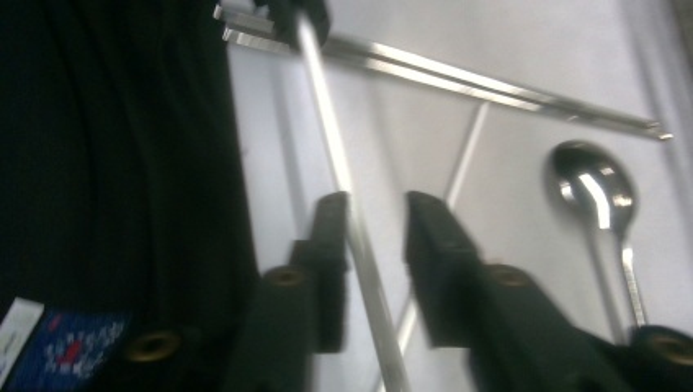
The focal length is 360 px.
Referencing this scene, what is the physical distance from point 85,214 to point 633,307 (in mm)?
295

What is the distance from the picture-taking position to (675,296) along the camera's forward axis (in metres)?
0.180

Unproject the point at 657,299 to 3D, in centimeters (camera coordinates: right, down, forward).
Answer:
(15.9, 5.3, 17.9)

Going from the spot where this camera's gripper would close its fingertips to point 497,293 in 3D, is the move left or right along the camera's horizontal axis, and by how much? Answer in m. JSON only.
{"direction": "right", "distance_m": 0.019}

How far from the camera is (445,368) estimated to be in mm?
172

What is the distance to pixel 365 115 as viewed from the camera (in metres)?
0.185

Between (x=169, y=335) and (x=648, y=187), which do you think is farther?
(x=648, y=187)

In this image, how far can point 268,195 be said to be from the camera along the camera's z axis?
0.178 metres

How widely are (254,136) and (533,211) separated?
0.488ft

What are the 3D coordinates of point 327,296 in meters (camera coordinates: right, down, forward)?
(-0.004, 0.021, 0.076)

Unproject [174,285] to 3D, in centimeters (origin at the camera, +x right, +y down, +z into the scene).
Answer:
(-10.5, 5.4, 21.5)

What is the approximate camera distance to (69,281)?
0.618ft

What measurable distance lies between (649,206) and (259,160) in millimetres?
205

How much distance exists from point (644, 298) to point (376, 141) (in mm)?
158

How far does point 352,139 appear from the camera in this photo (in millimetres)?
183

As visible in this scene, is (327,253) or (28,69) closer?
(327,253)

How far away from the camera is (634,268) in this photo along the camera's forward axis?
181 millimetres

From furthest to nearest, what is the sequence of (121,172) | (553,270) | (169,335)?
(121,172), (553,270), (169,335)

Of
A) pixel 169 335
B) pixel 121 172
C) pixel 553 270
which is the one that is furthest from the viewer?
pixel 121 172

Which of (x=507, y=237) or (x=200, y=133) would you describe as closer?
(x=507, y=237)

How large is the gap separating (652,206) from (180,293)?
26.9 centimetres

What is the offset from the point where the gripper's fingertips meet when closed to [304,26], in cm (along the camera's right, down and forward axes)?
(-2.3, -6.5, 0.9)

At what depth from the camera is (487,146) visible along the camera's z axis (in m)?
0.186

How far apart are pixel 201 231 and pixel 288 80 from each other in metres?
0.106

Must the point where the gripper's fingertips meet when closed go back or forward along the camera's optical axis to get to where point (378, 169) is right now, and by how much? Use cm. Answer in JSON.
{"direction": "forward", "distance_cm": 7.0}

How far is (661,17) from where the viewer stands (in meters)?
0.198

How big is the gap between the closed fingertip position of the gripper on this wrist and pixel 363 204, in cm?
6.7
